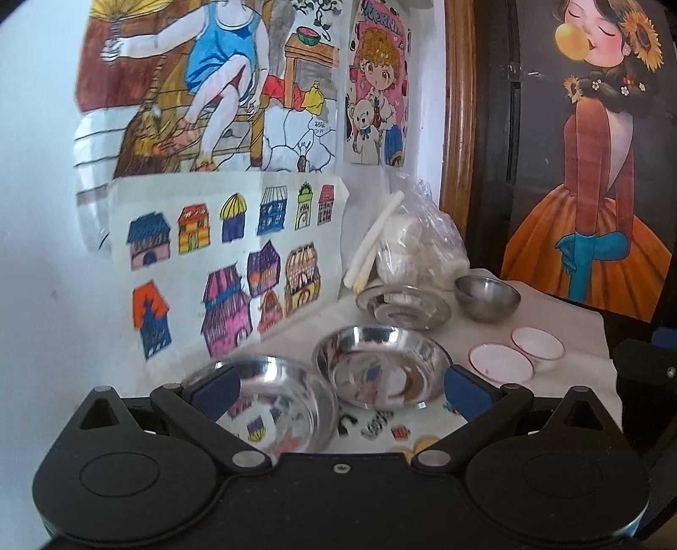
| est. distance the smaller steel plate at pixel (x=404, y=306) to the table at pixel (x=562, y=322) (metres) | 0.333 |
| est. distance pixel (x=300, y=420) to pixel (x=452, y=525) (metres) | 0.267 |
| est. distance pixel (x=462, y=210) to pixel (x=116, y=342) (metres) | 0.747 |
| est. distance pixel (x=278, y=531) to pixel (x=464, y=439) (metres) | 0.045 |
| pixel (x=524, y=53) rearward offset from the table at pixel (x=562, y=322) (metres) | 0.113 |
| distance to the smaller steel plate at pixel (x=404, y=306) minus distance to pixel (x=464, y=439) (metres) | 0.488 |
